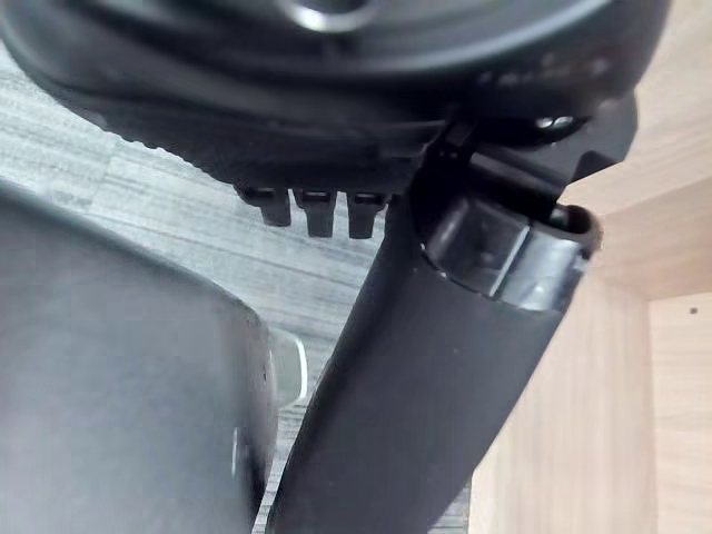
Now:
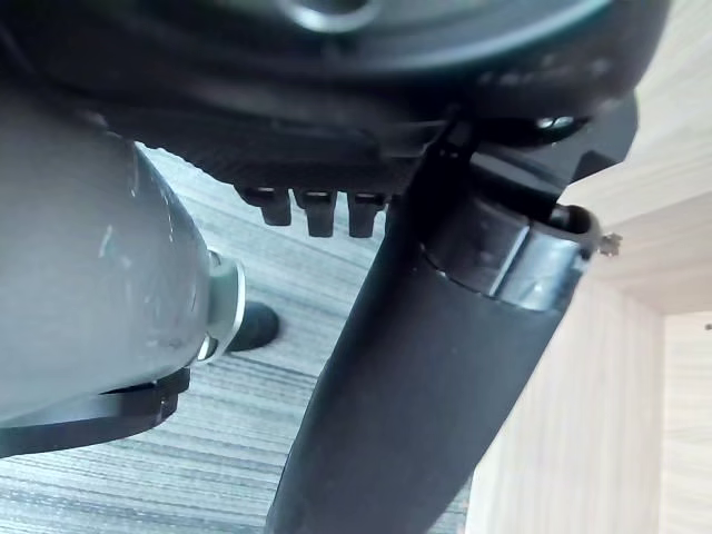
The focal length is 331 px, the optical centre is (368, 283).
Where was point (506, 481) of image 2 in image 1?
[505, 489]
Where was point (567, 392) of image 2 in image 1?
[559, 390]
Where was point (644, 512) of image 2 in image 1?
[642, 501]
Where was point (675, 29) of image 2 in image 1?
hidden
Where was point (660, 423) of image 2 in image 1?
[651, 410]
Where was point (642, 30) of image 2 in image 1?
on the gripper
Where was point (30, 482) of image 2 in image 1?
out of view
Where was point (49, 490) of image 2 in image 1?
out of view
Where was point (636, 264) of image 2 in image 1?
[620, 256]
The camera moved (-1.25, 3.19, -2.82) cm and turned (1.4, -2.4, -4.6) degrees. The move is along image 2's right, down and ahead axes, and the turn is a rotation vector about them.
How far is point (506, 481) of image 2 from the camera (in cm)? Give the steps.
Same point in image 1: (505, 489)
Lens distortion: small
Without the rotation = (505, 489) rotated by (-1.4, 2.4, 4.6) degrees = (506, 516)
Parallax in y = 516 − 481 = 35 px
Pixels from centre = 516 − 283 = 233 px
Depth = (focal length × move down − pixels from centre × move ahead) / parallax = (331 × 3.19 − 233 × (-2.82)) / 35 = (1055.89 − (-657.06)) / 35 = 1712.95 / 35 = 48.9 cm
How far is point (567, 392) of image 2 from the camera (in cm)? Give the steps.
Same point in image 1: (559, 390)
Lens distortion: small
Without the rotation = (559, 390) rotated by (-1.4, 2.4, 4.6) degrees = (570, 418)
Parallax in y = 418 − 392 = 26 px
Pixels from centre = 418 − 283 = 135 px
Depth = (focal length × move down − pixels from centre × move ahead) / parallax = (331 × 3.19 − 135 × (-2.82)) / 26 = (1055.89 − (-380.7)) / 26 = 1436.59 / 26 = 55.3 cm
